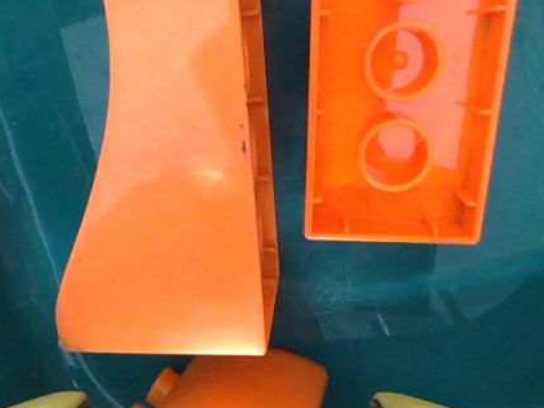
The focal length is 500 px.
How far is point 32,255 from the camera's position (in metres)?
0.119

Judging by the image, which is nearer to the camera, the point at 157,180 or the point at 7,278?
the point at 157,180

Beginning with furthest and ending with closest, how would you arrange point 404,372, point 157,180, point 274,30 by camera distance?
point 404,372 → point 274,30 → point 157,180

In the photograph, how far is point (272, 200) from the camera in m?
0.098

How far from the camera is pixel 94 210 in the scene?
0.083 meters

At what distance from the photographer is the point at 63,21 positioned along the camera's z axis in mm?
104

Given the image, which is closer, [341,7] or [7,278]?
[341,7]

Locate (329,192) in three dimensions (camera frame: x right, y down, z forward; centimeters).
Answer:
(1.1, -0.2, 9.7)

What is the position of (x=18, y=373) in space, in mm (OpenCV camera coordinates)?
(-60, 41, 113)

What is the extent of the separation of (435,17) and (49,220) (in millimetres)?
93

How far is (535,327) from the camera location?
4.47 inches

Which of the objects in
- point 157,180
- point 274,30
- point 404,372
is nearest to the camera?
point 157,180

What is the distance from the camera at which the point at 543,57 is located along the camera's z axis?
0.097 m

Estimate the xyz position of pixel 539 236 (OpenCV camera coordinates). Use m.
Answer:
(0.054, 0.007, 0.107)

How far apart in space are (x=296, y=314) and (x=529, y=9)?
0.077 metres

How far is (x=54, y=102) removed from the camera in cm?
10.9

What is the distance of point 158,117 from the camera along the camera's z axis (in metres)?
0.077

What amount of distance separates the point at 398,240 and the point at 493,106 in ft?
0.091

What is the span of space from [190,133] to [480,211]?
0.175 ft

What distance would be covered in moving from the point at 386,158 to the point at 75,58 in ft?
0.223

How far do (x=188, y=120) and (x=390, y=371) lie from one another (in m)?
0.081

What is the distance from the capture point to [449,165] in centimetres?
9.4
